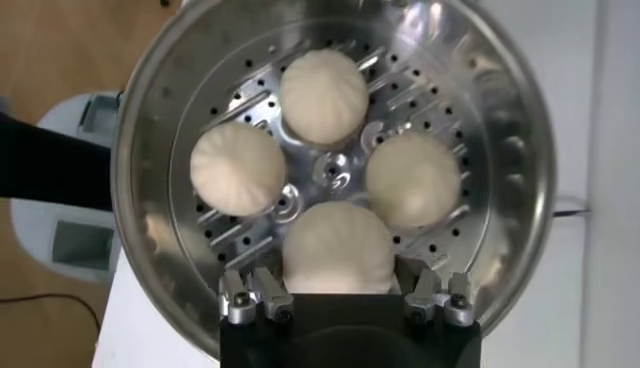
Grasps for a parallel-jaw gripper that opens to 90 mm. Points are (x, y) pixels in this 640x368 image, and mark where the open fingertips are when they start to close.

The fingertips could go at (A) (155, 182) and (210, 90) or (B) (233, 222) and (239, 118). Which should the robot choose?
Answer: B

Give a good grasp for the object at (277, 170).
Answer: [[212, 217], [270, 124]]

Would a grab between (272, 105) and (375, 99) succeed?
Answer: Yes

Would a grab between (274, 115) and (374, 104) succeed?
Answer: Yes

